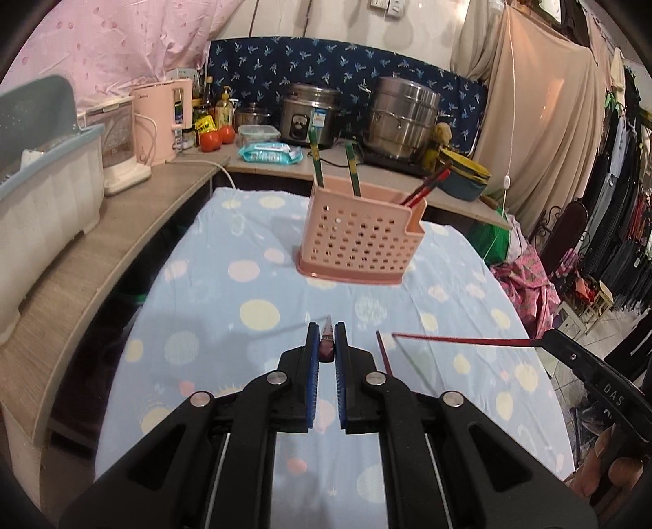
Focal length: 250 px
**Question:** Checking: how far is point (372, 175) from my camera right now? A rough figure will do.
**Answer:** 81 cm

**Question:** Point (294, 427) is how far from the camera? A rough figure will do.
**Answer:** 7 cm

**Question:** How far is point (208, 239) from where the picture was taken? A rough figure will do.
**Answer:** 41 cm

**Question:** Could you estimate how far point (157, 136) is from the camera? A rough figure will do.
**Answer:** 50 cm

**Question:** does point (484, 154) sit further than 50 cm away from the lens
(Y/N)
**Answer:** Y

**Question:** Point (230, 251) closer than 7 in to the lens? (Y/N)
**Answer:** N

